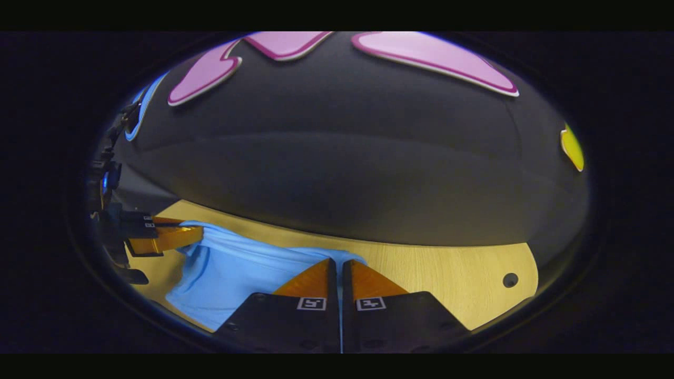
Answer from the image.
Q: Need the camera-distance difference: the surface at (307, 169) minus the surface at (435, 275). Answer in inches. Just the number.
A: -2
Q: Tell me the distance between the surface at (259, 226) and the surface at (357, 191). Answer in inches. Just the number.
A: 12
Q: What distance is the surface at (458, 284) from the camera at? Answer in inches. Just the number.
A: 9
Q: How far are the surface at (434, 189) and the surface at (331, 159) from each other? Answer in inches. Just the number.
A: 5
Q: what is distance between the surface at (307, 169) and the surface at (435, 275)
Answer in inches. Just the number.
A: 12
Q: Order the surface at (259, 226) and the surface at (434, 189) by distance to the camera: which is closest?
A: surface at (434, 189)
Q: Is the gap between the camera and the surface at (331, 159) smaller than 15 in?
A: yes
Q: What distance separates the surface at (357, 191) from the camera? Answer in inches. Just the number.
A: 8
